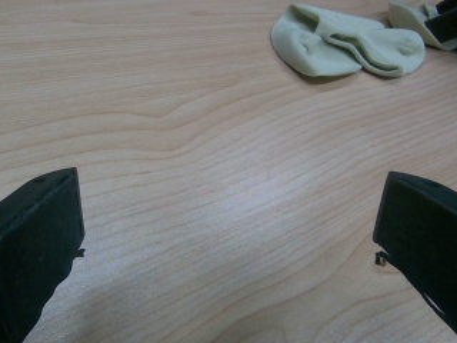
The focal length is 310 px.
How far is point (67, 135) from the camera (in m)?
0.155
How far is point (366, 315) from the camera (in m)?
0.121
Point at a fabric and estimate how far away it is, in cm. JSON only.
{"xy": [327, 42], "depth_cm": 24.0}
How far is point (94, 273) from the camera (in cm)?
11.5
